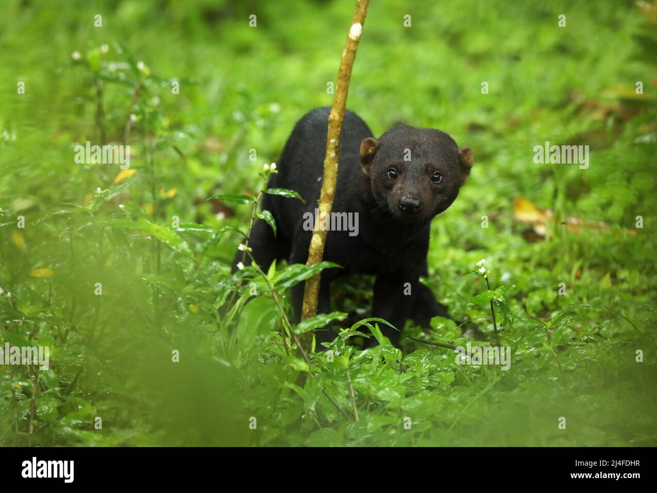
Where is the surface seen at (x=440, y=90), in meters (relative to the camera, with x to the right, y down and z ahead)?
(1.33, -1.86, 8.88)

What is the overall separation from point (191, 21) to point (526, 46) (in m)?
4.89

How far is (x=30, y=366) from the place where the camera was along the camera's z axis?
3.75 metres

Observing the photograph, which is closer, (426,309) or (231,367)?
(231,367)

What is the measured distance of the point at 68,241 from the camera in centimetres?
423

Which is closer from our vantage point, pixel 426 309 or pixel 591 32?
pixel 426 309

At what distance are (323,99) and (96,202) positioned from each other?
5.32 m

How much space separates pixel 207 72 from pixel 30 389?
661cm

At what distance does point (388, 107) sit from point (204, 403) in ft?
20.1

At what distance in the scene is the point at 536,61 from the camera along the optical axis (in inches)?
368

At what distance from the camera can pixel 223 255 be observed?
5.92 meters

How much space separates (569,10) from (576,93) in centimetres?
206

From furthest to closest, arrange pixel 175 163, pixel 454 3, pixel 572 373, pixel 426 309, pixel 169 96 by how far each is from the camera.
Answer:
pixel 454 3, pixel 169 96, pixel 175 163, pixel 426 309, pixel 572 373

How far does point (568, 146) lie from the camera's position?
22.3ft

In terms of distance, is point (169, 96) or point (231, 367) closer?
point (231, 367)

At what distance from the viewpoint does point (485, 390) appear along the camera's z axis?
3613 millimetres

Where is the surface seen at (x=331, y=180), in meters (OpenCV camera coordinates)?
(0.02, -0.33, 3.72)

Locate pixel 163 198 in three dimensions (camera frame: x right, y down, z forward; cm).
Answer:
(-127, -37, 575)

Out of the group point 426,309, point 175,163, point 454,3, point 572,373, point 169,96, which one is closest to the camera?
point 572,373

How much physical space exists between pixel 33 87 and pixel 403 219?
410cm

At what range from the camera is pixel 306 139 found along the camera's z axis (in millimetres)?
5208

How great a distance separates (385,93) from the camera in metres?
8.95

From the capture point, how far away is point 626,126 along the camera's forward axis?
297 inches
